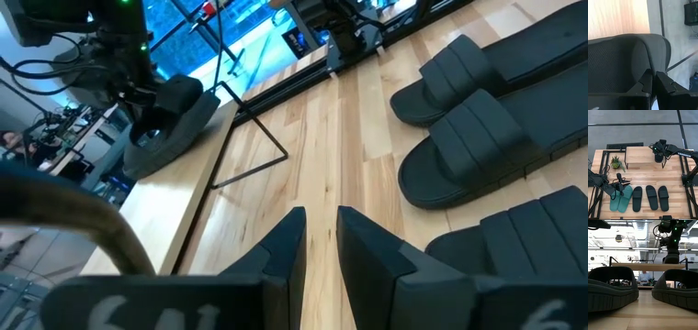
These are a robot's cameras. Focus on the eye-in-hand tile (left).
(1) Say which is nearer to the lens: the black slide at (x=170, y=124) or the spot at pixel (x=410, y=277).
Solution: spot at pixel (x=410, y=277)
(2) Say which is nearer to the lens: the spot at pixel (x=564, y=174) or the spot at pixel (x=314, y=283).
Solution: spot at pixel (x=564, y=174)
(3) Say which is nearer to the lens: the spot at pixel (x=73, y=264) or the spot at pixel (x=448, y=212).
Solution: spot at pixel (x=448, y=212)
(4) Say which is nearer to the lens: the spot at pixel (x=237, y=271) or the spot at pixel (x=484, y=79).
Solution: spot at pixel (x=237, y=271)
